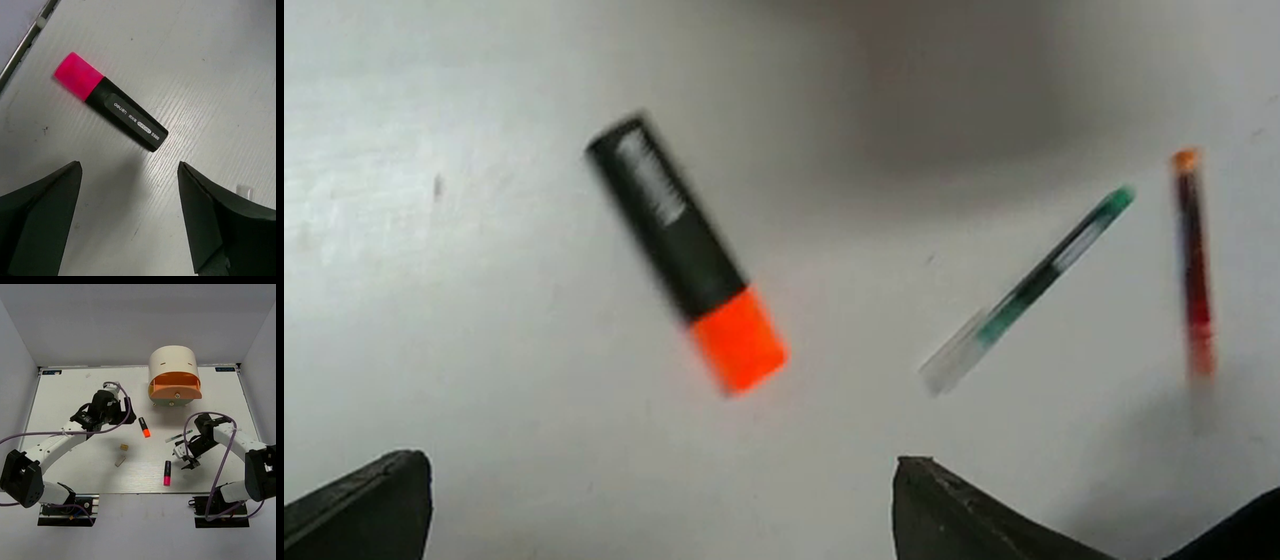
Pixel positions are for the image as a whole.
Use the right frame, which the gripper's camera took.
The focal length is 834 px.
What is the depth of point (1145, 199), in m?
0.401
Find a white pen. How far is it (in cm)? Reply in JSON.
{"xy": [1024, 289], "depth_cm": 36.7}
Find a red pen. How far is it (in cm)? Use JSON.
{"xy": [1189, 266], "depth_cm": 41.0}
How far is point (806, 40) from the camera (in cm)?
32.8
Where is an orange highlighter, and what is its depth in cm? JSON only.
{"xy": [686, 258], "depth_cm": 29.5}
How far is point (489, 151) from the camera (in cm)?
28.2
